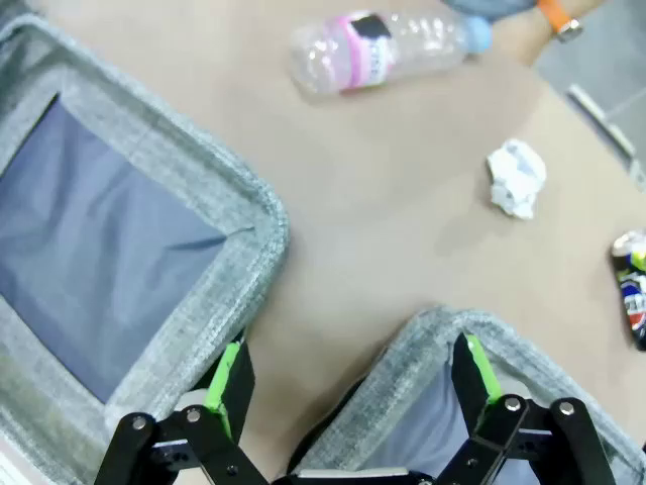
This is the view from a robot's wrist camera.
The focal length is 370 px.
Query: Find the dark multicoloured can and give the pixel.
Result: [630, 287]
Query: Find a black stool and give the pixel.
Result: This photo doesn't show any black stool.
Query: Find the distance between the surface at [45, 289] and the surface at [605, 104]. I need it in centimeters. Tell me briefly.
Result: 208.2 centimeters or so.
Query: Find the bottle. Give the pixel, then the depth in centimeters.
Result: [389, 45], 22.7 centimeters
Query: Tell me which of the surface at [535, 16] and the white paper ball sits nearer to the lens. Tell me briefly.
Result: Looks like the white paper ball.
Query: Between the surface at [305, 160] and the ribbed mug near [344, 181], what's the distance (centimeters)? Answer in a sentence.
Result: I can't spot any ribbed mug.
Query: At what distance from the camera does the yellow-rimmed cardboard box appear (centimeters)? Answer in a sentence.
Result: The camera can't see the yellow-rimmed cardboard box from here.
